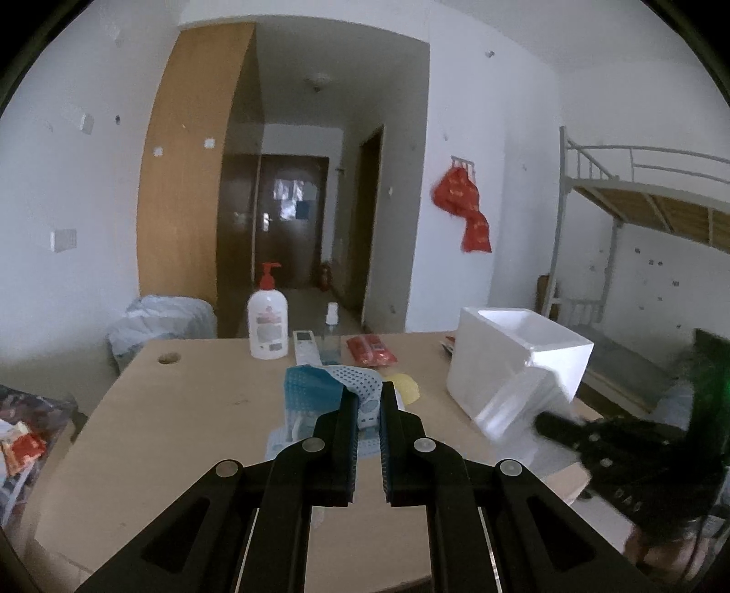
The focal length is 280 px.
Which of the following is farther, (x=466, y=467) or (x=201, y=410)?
(x=201, y=410)

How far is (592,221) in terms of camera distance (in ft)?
5.82

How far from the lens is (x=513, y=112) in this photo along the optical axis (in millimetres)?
1620

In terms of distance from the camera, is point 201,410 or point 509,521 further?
point 201,410

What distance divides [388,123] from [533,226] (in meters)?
1.57

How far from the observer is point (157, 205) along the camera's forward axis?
1.27 m

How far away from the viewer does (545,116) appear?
1.70 metres

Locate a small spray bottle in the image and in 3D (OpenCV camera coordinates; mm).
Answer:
(332,329), at (-67, 23, 545)

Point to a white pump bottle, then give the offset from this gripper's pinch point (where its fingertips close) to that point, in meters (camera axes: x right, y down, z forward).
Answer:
(268,326), offset (-0.194, -0.016, 0.401)

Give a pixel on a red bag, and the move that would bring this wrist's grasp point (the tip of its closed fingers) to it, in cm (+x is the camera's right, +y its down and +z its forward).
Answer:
(466, 205), offset (65.0, -76.6, 152.8)

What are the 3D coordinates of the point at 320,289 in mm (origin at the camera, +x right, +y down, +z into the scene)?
(-700, -417, 4193)

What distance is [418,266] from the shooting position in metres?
1.84

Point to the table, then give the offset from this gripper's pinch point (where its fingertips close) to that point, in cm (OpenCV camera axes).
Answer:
(183, 411), offset (-29.0, 11.3, 22.7)

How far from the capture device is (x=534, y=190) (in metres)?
1.92

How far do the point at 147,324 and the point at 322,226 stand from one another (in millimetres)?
3213

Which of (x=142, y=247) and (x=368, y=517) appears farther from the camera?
(x=142, y=247)

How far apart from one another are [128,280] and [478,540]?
1923 mm

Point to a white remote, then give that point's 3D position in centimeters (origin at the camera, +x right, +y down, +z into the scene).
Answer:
[305,345], at (-13.5, 6.0, 60.2)

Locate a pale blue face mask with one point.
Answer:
(315, 392)

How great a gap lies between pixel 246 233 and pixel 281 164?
1.42 m

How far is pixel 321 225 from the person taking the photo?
13.159 ft

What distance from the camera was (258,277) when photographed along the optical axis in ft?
13.02

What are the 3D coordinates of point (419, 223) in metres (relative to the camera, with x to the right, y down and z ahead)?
(0.343, -0.615, 1.742)
